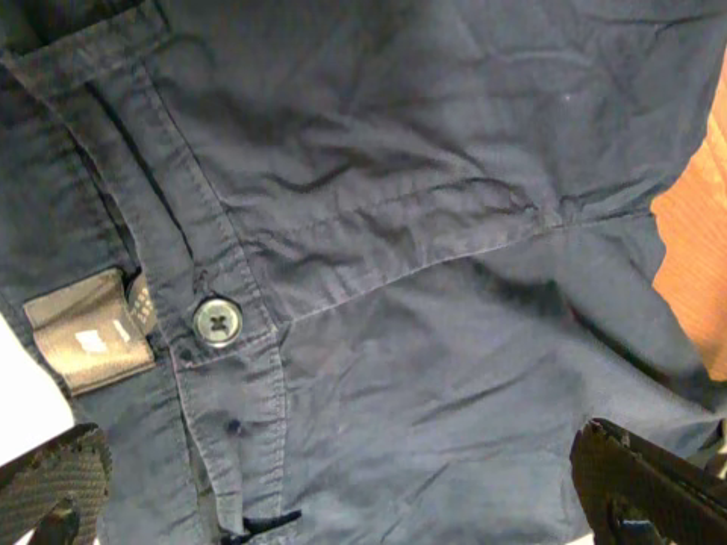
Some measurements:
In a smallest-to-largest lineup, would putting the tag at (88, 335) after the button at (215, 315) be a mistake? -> no
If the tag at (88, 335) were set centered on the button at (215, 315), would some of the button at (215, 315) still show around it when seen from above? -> no
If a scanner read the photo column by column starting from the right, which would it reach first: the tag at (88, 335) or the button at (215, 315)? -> the button
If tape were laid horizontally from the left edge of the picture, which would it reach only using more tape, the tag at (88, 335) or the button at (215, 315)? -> the button
